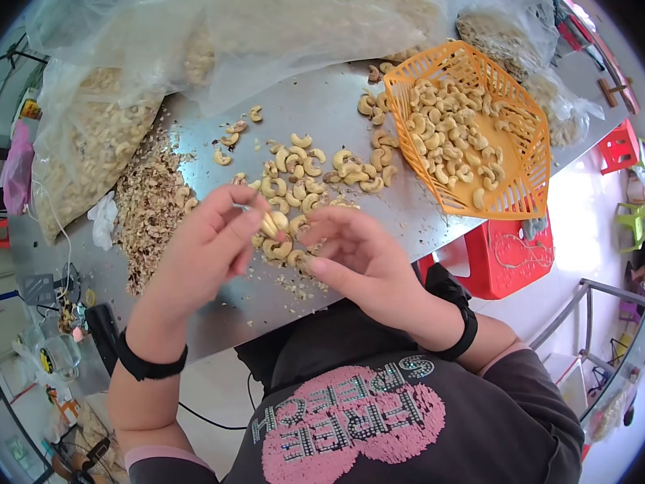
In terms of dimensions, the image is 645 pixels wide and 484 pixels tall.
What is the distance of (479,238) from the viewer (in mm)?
510

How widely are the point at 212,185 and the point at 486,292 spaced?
63.0 centimetres

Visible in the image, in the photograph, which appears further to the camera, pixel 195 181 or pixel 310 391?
pixel 195 181

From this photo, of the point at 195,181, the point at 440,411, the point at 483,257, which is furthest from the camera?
the point at 483,257

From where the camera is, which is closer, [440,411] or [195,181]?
[440,411]

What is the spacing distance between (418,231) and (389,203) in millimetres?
49

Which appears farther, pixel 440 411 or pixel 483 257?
pixel 483 257

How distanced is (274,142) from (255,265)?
0.509 feet

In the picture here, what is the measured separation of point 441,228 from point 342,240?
14.1 centimetres

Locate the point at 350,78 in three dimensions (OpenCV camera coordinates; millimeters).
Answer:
(39, -219, 280)

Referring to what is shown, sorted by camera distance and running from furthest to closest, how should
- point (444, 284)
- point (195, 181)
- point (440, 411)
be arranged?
point (195, 181) → point (444, 284) → point (440, 411)

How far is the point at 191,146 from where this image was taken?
0.288 m

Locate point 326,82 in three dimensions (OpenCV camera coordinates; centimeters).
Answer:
(0.7, -21.1, 27.9)

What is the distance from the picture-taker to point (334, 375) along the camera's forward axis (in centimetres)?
23.9

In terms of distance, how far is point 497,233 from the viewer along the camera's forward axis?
1.605ft

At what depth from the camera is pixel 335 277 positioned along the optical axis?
0.187 metres

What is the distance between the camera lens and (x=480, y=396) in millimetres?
149

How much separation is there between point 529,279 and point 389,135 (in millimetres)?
572

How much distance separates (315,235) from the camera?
0.222 m

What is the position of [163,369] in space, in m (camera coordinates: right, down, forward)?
(-0.141, 0.111, 0.166)

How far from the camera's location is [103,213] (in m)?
0.284

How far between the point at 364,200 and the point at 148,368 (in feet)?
0.926

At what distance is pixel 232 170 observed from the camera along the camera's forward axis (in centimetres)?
29.1
